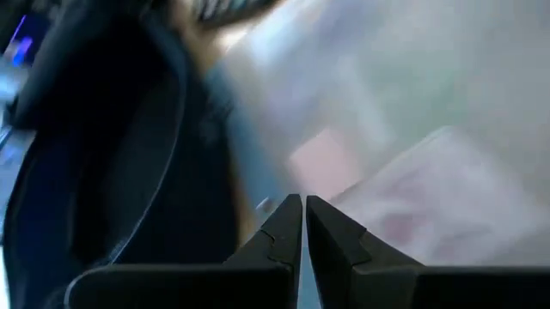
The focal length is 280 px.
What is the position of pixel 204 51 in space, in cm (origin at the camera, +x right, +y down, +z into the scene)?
(-8.6, -12.5, 32.8)

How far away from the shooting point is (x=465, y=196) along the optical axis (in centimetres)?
16.1

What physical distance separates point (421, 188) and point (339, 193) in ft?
0.17

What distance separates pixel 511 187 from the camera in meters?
0.15

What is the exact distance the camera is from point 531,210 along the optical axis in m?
0.14

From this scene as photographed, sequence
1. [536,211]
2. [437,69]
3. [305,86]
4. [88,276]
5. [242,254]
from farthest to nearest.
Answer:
[305,86] > [437,69] > [536,211] > [242,254] > [88,276]

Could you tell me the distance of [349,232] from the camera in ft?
0.24

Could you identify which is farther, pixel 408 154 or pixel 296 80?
pixel 296 80

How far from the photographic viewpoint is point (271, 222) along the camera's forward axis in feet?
0.25

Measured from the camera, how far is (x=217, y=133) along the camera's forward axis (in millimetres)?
258

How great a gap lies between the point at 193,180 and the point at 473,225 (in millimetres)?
190

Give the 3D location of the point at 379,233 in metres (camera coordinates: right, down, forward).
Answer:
(0.067, 0.050, 0.181)

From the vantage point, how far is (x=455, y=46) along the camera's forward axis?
7.23 inches

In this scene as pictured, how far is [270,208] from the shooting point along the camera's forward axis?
0.739ft

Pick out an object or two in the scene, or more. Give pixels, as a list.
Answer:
- backpack (129, 154)

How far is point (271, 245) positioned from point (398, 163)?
147 mm

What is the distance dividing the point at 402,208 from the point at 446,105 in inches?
2.85

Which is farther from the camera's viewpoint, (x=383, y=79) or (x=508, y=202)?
(x=383, y=79)
